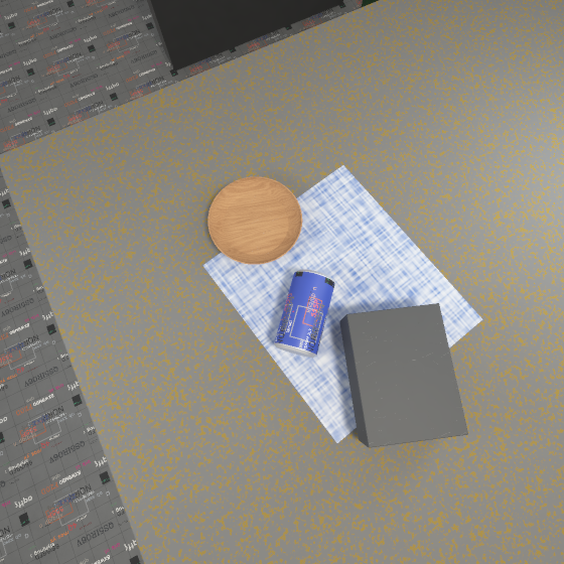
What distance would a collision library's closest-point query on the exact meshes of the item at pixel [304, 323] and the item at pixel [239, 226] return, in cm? About 3.7 cm
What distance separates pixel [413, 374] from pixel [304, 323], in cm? About 16.5 cm
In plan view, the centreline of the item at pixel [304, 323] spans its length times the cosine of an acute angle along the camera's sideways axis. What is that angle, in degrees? About 74 deg
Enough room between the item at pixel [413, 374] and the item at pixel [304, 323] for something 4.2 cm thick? No
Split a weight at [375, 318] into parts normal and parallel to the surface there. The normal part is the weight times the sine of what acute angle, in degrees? About 90 deg
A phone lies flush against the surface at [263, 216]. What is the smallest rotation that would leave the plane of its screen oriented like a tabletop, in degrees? About 0 deg
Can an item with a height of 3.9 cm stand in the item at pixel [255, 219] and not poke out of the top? No
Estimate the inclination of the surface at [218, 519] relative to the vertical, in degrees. About 90 deg
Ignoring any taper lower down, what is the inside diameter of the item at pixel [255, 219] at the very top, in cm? About 15.2 cm
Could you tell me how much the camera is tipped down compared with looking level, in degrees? About 76 deg
